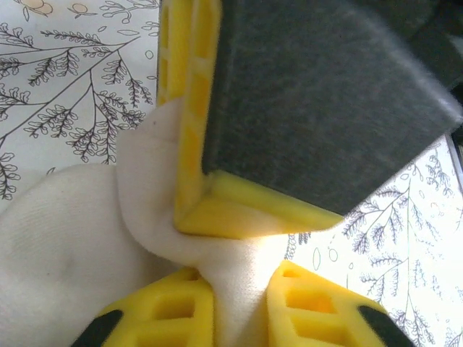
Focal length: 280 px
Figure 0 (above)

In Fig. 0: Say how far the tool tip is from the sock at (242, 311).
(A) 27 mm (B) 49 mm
(A) 27 mm
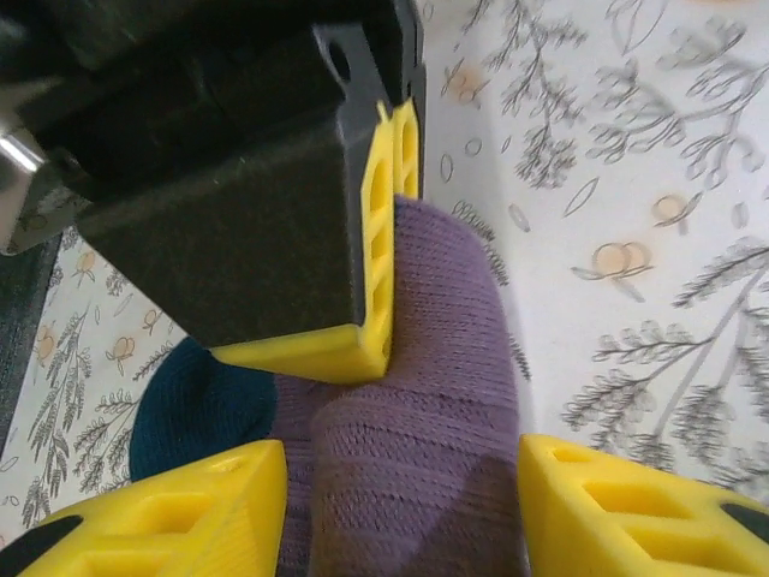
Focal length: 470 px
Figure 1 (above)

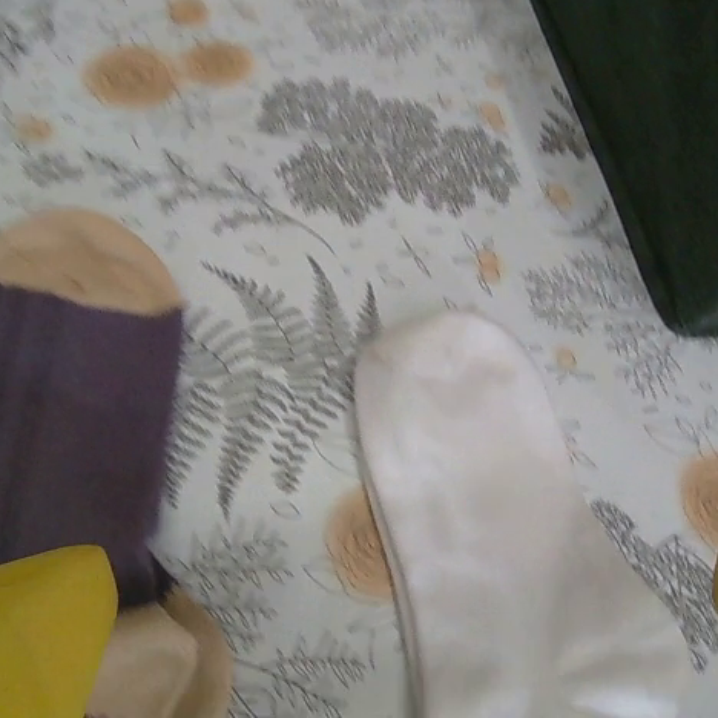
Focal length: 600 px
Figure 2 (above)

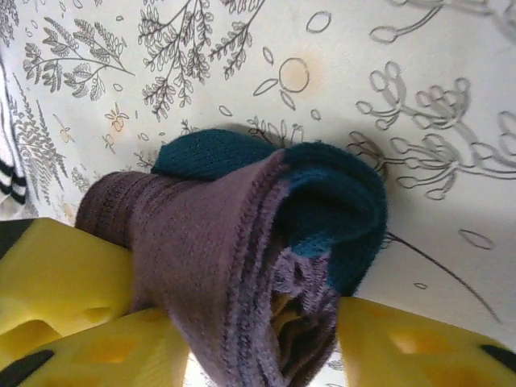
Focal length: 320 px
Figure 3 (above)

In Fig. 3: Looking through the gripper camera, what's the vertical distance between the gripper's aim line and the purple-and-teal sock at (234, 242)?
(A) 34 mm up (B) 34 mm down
(A) 34 mm up
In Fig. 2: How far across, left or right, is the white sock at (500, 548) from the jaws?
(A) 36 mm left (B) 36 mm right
(B) 36 mm right
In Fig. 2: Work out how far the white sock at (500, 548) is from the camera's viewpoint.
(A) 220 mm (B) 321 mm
(A) 220 mm
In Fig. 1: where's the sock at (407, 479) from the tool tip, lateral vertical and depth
2 mm right / 2 mm down / 3 mm back
